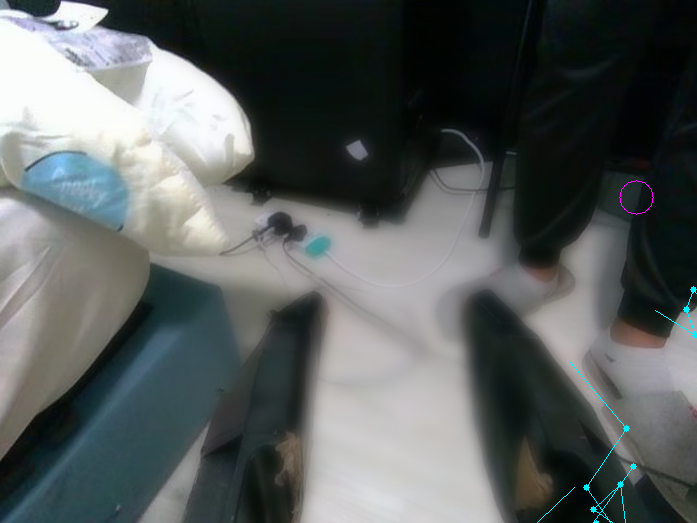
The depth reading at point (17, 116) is 32.1 cm.
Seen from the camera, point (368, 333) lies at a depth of 81.0 cm.
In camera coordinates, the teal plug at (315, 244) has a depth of 97.3 cm.
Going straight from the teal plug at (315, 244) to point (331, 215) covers 13.5 cm.
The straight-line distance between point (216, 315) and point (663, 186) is 62.5 cm.
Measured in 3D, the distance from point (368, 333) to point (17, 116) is 61.4 cm.
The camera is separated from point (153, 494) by 59.9 cm.
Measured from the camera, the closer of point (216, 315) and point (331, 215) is point (216, 315).
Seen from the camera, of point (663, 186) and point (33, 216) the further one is point (663, 186).
